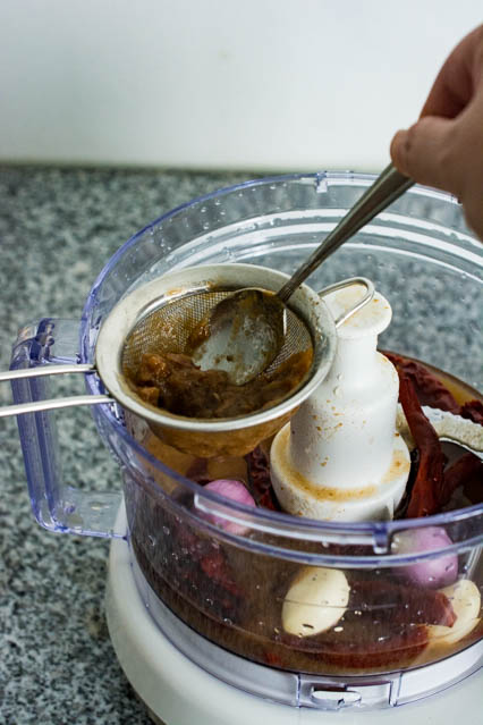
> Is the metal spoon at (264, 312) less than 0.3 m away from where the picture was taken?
No.
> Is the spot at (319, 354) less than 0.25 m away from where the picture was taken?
No.
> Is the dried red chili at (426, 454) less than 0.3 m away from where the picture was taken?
No.
